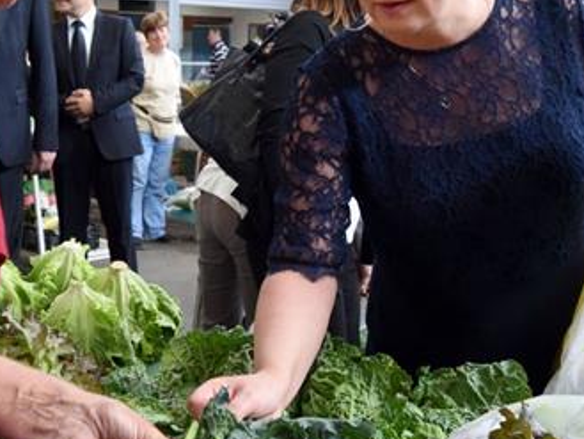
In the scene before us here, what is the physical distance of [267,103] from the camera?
320 centimetres

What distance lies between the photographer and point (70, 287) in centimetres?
263

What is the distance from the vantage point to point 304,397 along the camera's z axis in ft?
6.21

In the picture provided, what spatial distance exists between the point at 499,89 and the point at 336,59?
32 centimetres

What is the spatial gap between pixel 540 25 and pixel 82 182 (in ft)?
14.5

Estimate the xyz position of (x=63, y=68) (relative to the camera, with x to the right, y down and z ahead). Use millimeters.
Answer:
(-1378, -909, 6101)

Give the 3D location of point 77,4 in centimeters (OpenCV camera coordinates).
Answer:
(-132, -132, 619)

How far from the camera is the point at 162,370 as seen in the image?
7.22 ft

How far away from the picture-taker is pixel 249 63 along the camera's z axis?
131 inches

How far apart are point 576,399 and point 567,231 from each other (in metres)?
0.63

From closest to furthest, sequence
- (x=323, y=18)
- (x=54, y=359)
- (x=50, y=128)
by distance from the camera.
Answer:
(x=54, y=359)
(x=323, y=18)
(x=50, y=128)

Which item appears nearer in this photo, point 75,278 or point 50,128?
point 75,278

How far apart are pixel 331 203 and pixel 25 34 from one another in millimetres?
3305

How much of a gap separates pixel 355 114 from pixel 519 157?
1.07ft

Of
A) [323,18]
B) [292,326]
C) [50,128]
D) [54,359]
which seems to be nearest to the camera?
[292,326]

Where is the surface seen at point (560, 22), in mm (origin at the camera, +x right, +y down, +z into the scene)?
(539, -398, 2076)

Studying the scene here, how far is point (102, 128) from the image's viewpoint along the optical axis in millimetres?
5986

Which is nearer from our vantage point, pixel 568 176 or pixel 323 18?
pixel 568 176

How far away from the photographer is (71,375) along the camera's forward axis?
94.9 inches

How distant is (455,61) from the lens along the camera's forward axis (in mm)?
2006

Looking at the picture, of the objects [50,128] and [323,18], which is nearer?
[323,18]

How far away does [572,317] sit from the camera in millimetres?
2112

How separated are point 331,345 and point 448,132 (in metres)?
0.48
